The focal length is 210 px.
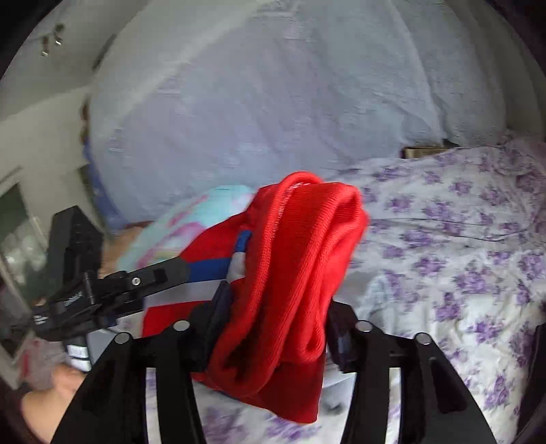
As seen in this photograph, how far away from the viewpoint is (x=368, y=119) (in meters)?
0.367

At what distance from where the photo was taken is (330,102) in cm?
38.2

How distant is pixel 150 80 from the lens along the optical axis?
1.516ft

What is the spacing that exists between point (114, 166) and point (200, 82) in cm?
56.5

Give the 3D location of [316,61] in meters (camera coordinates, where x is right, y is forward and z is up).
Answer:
(0.091, 0.340, 0.371)

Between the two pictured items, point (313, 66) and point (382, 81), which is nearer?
point (382, 81)

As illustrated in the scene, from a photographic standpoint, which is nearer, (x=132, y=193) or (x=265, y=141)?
(x=265, y=141)

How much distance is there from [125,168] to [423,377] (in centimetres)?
98.4

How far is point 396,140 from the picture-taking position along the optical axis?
0.371 m

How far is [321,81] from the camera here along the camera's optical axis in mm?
362

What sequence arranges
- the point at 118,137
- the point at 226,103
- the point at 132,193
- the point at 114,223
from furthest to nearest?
the point at 114,223
the point at 132,193
the point at 118,137
the point at 226,103

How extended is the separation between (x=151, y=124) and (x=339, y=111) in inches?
23.25

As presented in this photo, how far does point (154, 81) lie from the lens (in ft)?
1.523

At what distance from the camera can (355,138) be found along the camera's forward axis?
0.404 metres

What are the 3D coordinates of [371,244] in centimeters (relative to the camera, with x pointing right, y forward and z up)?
(16.2, 32.6, -2.0)

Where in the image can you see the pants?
[300,273]

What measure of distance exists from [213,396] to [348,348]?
197 millimetres

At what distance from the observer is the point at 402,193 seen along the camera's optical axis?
34.0 centimetres

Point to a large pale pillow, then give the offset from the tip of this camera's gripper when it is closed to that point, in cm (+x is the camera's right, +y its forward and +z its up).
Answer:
(273, 102), offset (-0.4, 31.2, 35.0)
